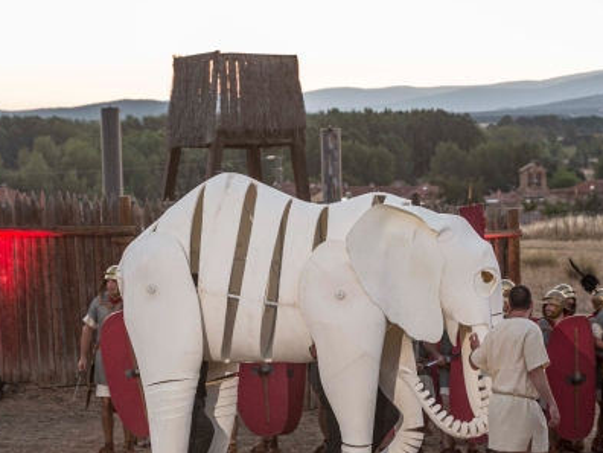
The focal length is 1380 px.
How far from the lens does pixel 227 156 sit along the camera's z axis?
68.4m

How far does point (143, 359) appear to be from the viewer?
34.8ft

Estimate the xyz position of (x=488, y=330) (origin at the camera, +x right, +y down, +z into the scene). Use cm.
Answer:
(135, 75, 1002)

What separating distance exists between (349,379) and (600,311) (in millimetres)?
3413

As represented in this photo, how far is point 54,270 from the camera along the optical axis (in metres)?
17.1

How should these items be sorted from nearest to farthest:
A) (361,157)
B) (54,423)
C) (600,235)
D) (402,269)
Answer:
1. (402,269)
2. (54,423)
3. (600,235)
4. (361,157)

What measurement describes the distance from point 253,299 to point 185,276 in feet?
1.86

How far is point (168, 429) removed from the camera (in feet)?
34.6

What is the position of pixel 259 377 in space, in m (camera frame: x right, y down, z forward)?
(-0.38, 1.35, 12.35)

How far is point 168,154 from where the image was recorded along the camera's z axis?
17.9m

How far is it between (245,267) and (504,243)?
272 inches

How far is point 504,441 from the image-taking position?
9409 millimetres

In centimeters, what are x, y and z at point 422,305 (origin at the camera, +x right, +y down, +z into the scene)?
(89, 58, 1012)

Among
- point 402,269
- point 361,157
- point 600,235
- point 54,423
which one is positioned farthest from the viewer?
point 361,157

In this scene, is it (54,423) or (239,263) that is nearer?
(239,263)

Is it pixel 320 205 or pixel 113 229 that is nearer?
pixel 320 205

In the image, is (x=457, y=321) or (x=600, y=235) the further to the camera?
(x=600, y=235)

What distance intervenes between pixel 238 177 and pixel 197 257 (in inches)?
28.4

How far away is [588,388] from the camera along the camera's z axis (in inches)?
476

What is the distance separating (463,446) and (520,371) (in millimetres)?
3987

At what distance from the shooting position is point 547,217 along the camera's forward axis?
56.8 m

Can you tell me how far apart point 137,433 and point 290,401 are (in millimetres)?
1382

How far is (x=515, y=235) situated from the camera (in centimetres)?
1664
